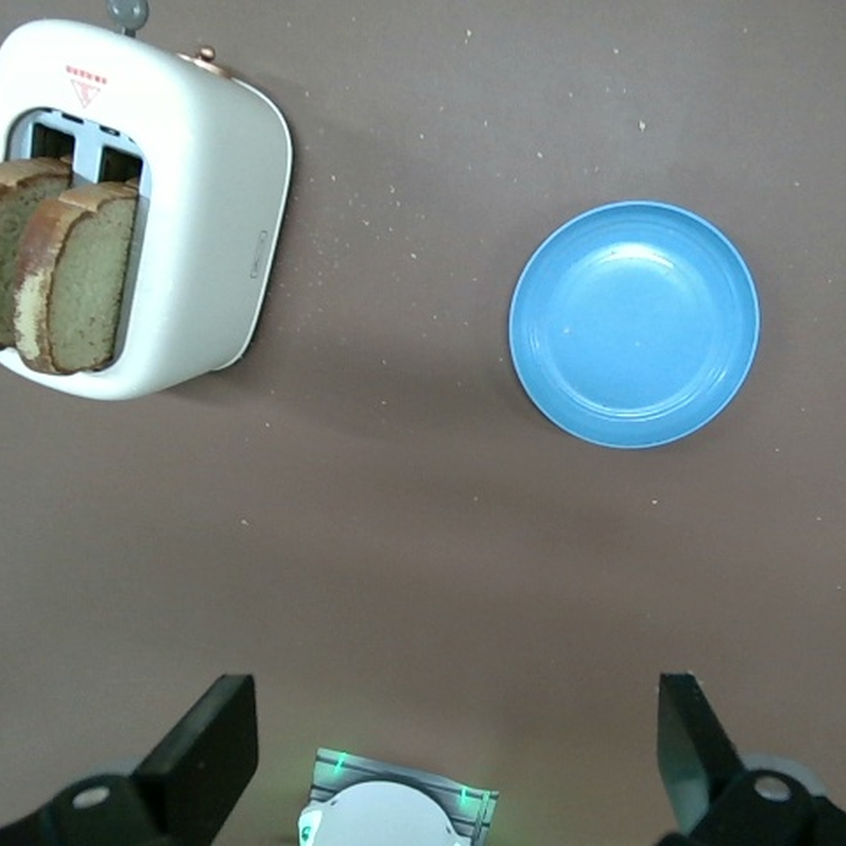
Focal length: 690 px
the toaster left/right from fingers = 9 inches left.
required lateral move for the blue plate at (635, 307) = Right.
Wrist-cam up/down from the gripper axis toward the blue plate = Up.
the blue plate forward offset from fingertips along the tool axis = 16 inches.
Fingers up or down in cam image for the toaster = Up.
